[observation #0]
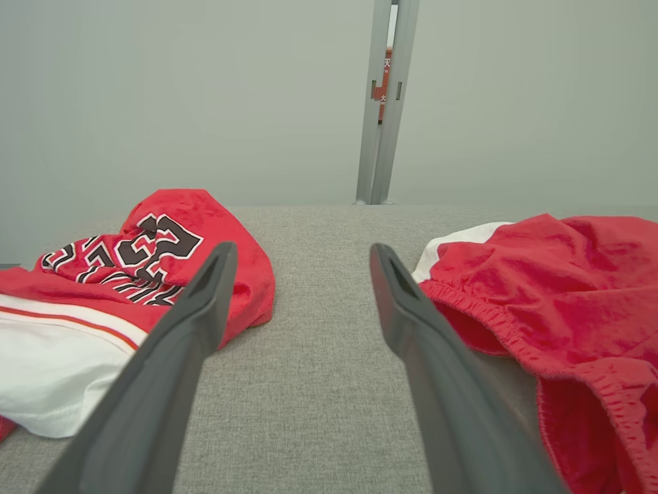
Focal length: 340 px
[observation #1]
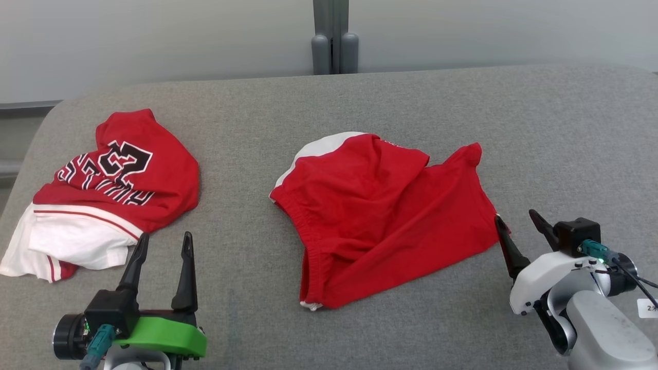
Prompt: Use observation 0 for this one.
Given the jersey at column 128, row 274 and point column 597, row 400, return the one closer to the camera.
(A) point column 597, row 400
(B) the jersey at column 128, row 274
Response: A

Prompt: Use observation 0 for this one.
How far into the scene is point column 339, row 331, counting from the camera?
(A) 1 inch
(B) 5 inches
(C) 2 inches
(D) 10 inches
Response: D

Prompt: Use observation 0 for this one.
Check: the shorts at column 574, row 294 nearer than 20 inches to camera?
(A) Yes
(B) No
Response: A

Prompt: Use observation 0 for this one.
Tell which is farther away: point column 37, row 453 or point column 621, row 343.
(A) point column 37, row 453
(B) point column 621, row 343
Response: B

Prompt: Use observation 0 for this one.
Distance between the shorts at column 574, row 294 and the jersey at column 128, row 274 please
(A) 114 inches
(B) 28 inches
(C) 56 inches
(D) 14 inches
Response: D

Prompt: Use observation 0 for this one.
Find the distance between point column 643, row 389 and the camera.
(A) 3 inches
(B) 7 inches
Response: B

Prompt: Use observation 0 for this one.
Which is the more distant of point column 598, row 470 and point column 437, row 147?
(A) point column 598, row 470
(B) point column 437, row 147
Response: B

